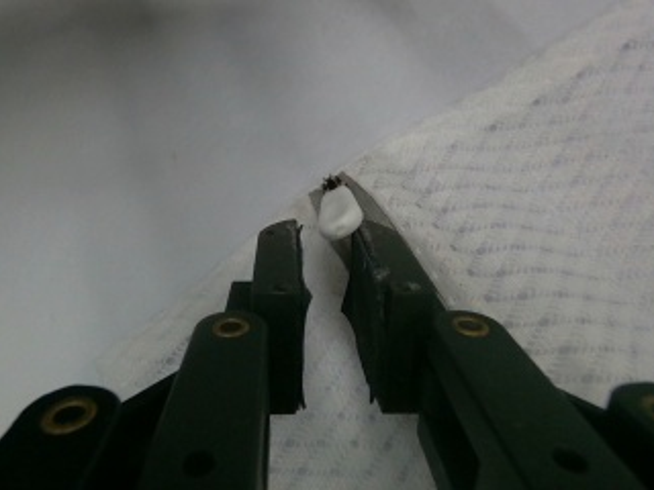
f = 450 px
1. Camera-to-spot at (x=31, y=266) range? Report lengths in cm. Digits only.
14.3
2. Please tell me the depth of the spot at (x=648, y=331) as seen from the camera. Report lengths in cm. Digits only.
10.2
3. How far from the camera would you say the spot at (x=448, y=88) is? Report lengths in cm. Digits only.
13.6
